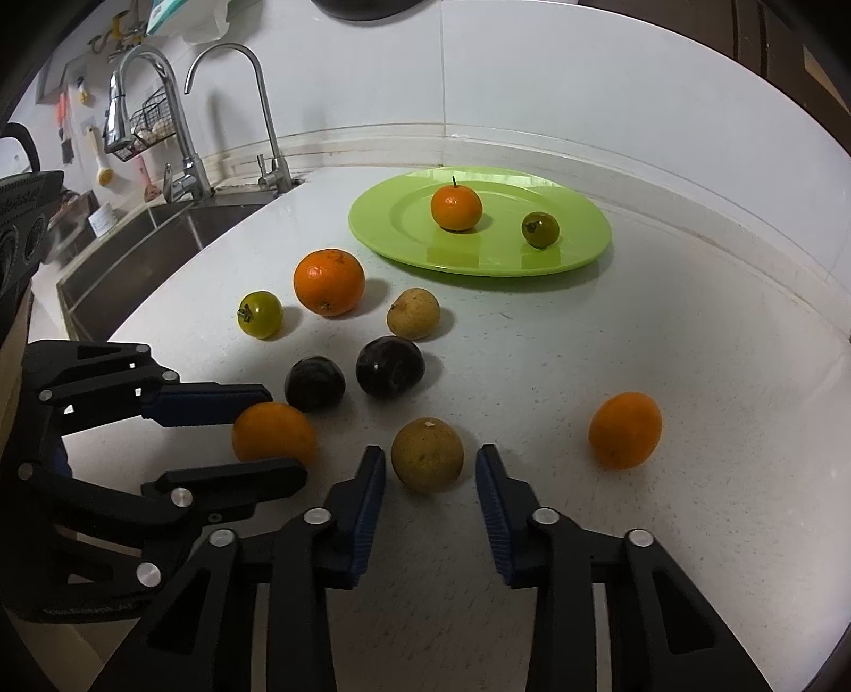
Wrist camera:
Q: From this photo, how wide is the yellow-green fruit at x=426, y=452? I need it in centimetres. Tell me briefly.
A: For the yellow-green fruit at x=426, y=452, the width is 2.6 centimetres.
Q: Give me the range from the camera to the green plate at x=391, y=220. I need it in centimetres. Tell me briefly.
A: The green plate at x=391, y=220 sits 25.3 centimetres from the camera.
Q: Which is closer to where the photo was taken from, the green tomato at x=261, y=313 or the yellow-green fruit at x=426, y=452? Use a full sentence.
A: Of the green tomato at x=261, y=313 and the yellow-green fruit at x=426, y=452, the shallower in depth is the yellow-green fruit.
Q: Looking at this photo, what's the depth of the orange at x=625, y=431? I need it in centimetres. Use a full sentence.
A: The orange at x=625, y=431 has a depth from the camera of 11.0 centimetres.
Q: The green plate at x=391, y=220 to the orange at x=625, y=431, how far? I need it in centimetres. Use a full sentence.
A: The Euclidean distance from the green plate at x=391, y=220 to the orange at x=625, y=431 measures 23.2 centimetres.
